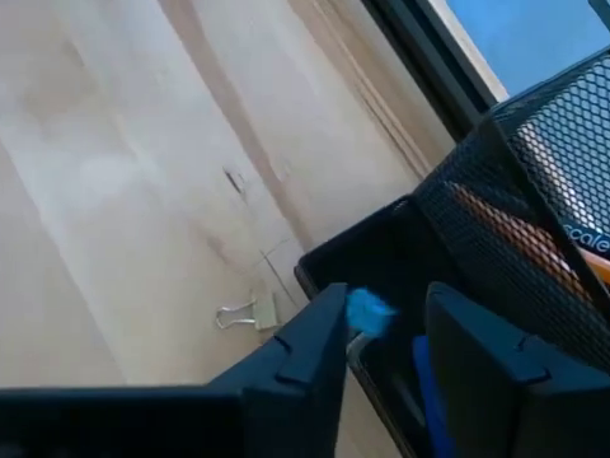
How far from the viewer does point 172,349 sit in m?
0.173

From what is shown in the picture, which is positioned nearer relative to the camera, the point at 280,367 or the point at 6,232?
the point at 280,367

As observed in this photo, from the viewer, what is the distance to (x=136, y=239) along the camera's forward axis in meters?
0.181

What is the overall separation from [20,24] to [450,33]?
197 mm

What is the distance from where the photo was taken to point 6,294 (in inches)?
6.84

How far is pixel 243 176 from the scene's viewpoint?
19.0cm

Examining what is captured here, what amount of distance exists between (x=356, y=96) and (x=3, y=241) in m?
0.163

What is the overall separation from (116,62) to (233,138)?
0.063 meters

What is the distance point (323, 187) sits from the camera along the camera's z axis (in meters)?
0.192

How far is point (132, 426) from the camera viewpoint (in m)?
0.037

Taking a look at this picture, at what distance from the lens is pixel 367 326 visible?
0.176 m

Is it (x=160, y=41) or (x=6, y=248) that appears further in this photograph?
(x=160, y=41)

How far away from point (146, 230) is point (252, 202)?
0.045m

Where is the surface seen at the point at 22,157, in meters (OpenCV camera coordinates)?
(-0.117, -0.030, 0.186)

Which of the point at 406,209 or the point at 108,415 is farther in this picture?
the point at 406,209

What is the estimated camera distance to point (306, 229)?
0.187 meters

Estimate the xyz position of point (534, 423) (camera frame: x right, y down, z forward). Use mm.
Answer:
(31, 27, 53)
